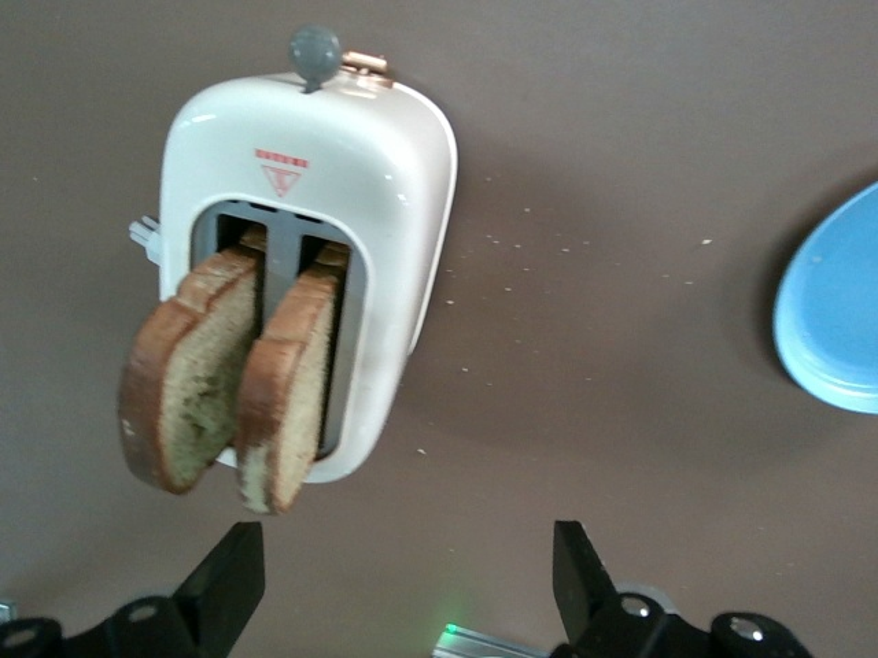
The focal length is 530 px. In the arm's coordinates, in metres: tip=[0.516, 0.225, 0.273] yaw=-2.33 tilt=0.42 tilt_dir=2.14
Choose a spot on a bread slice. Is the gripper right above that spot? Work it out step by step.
Bread slice: at (281, 398)
Where the gripper would land: (467, 240)
Error right in the picture ≈ -0.061 m
Error up in the picture ≈ 0.009 m (measured parallel to the ground, though from here the point appears below the landing spot)
Picture right, in the arm's axes = (cos(yaw), sin(yaw)) = (cos(-2.33), sin(-2.33)) = (-0.688, -0.725)
Picture up, in the arm's axes = (-sin(yaw), cos(yaw)) = (0.725, -0.688)
Move = error right × picture right + error up × picture up = -0.061 × (-0.688, -0.725) + 0.009 × (0.725, -0.688) = (0.048, 0.038) m
Goal = tip + move = (0.516, 0.225) + (0.048, 0.038) = (0.564, 0.263) m
Length of the move = √(0.048² + 0.038²) = 0.061 m
Lined up (within 0.02 m)? 0.061 ≥ 0.02, so no
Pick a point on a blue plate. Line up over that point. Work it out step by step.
Blue plate: at (827, 295)
Where the gripper would land: (467, 240)
Error right in the picture ≈ 0.273 m
Error up in the picture ≈ -0.038 m
Picture right, in the arm's axes = (cos(yaw), sin(yaw)) = (cos(-2.33), sin(-2.33)) = (-0.688, -0.725)
Picture up, in the arm's axes = (-sin(yaw), cos(yaw)) = (0.725, -0.688)
Move = error right × picture right + error up × picture up = 0.273 × (-0.688, -0.725) + (-0.038) × (0.725, -0.688) = (-0.215, -0.172) m
Goal = tip + move = (0.516, 0.225) + (-0.215, -0.172) = (0.301, 0.053) m
Length of the move = √((-0.215)² + (-0.172)²) = 0.275 m
Lined up already (within 0.02 m)? 0.275 ≥ 0.02, so no
